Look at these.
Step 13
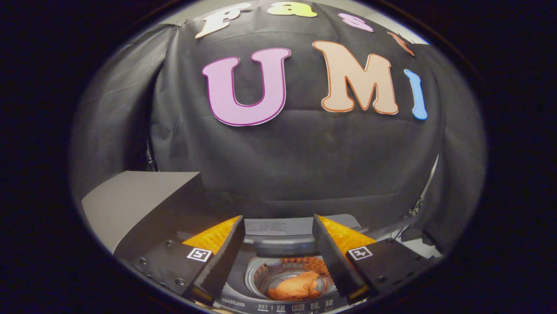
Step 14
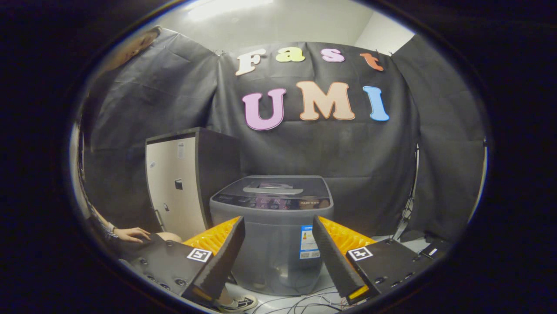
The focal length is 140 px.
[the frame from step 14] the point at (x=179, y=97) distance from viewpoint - 63.7 centimeters
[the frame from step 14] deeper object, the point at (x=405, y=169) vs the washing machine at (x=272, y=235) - the point at (x=405, y=169)
